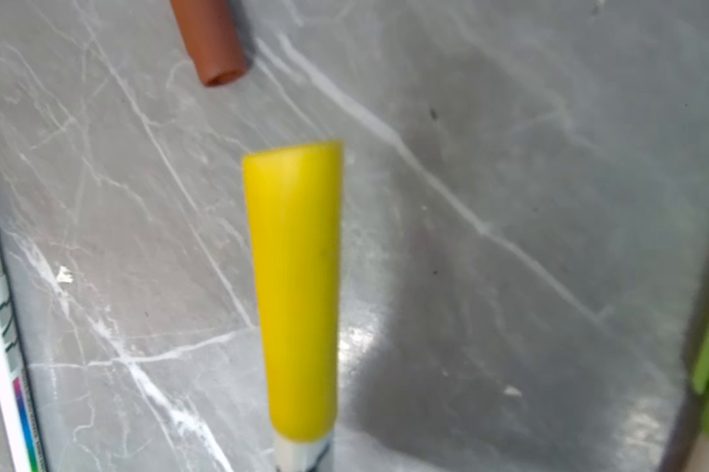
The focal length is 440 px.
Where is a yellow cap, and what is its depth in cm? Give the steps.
Pixel: (306, 336)
Endpoints: (256, 291), (338, 291)
Span in pixels = 338 - 256 = 82 px
Actual span ≈ 1.0 cm
Depth = focal length × actual span / span in pixels = 440 × 1.0 / 82 = 5.4 cm
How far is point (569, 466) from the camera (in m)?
0.094
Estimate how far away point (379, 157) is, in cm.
9.3
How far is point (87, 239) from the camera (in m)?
0.136
